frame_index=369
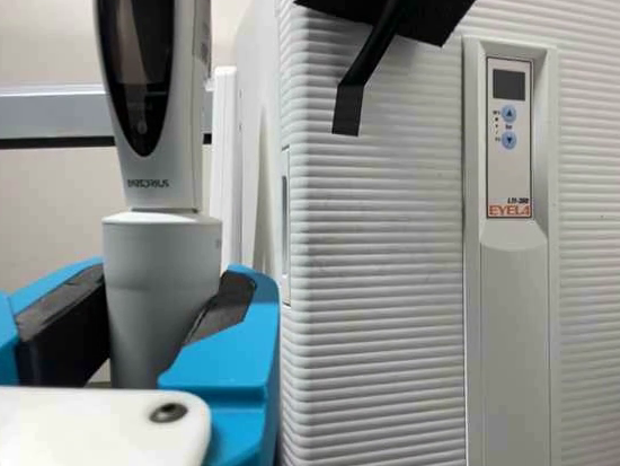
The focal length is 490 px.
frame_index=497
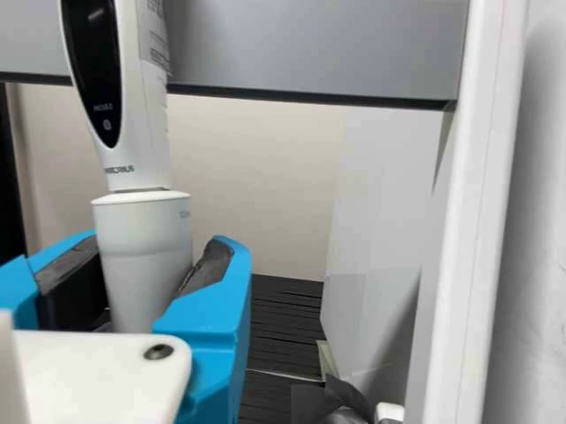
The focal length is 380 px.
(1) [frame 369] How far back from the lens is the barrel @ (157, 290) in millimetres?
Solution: 108 mm
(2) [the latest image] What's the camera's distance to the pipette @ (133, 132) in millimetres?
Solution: 110 mm
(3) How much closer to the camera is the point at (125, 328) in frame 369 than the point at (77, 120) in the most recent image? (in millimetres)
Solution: 718 mm
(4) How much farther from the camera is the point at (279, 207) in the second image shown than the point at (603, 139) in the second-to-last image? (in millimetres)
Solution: 413 mm
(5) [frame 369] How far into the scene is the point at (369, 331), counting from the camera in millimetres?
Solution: 337 mm
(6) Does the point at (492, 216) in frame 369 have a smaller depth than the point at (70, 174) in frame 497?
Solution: yes
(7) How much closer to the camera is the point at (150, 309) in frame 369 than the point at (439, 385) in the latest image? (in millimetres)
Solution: 37 mm
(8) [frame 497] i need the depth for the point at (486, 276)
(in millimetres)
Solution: 143 mm
